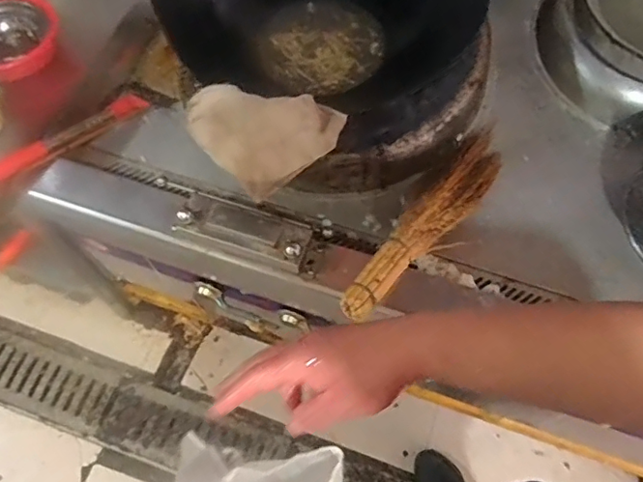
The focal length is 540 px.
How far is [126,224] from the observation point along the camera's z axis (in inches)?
31.22

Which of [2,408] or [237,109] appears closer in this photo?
[237,109]

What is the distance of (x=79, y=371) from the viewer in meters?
1.522

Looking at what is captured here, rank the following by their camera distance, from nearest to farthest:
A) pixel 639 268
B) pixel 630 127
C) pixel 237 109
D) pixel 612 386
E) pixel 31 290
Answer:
pixel 612 386, pixel 237 109, pixel 639 268, pixel 630 127, pixel 31 290

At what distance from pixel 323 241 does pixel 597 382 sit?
471 millimetres

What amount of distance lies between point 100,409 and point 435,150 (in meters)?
1.173

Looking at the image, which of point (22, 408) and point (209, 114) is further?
point (22, 408)

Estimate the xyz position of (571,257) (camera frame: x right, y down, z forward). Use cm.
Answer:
(39.0, 2.6, 84.0)

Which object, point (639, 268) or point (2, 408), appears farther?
point (2, 408)

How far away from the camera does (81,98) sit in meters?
0.857

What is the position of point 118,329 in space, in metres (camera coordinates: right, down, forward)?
(-0.594, 0.261, 1.573)

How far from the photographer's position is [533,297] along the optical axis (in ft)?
2.654

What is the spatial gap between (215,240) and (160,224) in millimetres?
94

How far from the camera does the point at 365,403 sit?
0.386 meters

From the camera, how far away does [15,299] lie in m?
1.727

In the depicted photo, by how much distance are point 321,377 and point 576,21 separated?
0.822 meters

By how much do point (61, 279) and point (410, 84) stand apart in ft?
3.613

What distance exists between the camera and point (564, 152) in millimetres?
926

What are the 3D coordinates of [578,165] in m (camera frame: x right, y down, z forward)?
(0.434, -0.127, 0.914)

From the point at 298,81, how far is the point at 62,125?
0.373 metres

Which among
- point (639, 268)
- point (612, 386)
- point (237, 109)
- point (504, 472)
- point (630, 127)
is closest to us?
point (612, 386)

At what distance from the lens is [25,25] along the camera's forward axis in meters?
0.916

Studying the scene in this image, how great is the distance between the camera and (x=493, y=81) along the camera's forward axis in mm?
950
